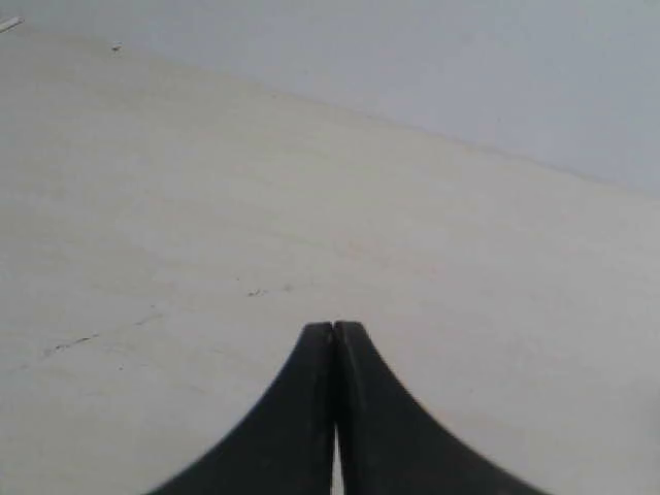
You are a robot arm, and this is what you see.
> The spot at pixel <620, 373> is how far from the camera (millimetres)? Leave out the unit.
399
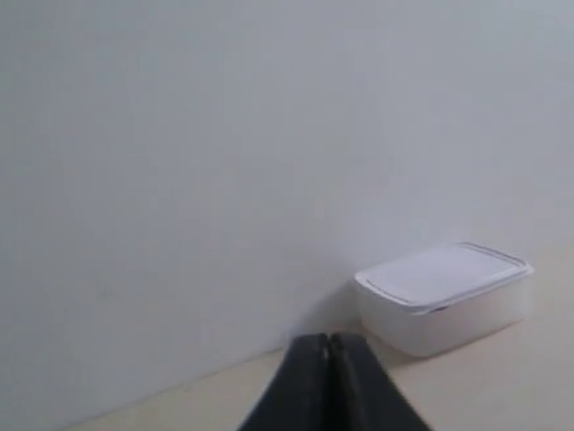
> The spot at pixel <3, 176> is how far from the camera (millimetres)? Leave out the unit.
567
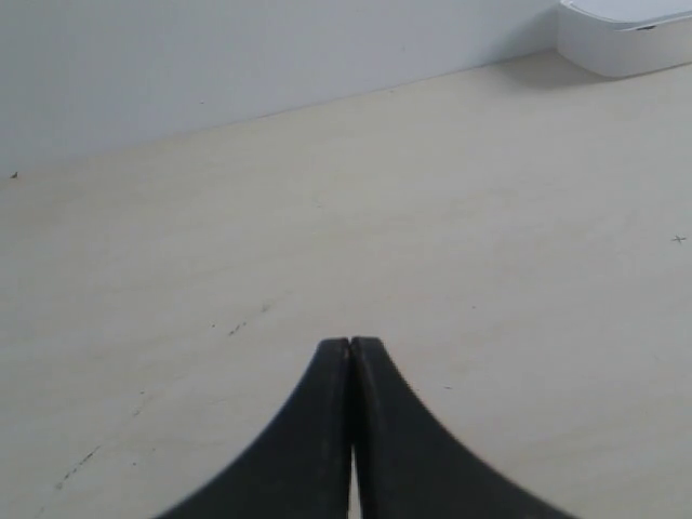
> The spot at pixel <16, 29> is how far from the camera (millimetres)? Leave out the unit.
545
